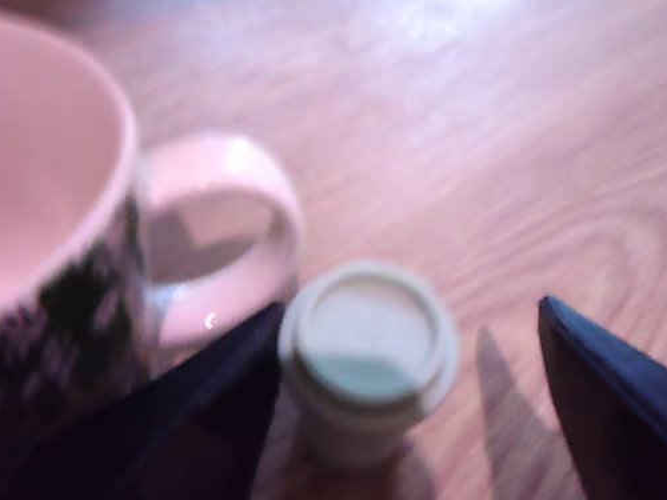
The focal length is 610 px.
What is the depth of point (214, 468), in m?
0.096
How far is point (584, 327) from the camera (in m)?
0.113
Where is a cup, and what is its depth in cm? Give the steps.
Position in the image: (368, 340)
Opposite edges: (290, 392), (454, 328)
Size in the image = √((454 − 290)² + (392 − 328)²) = 176 px
Actual size ≈ 3.4 cm
Depth = focal length × actual size ÷ size in the image = 610 × 3.4 ÷ 176 = 11.8 cm
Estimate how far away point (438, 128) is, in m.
0.244
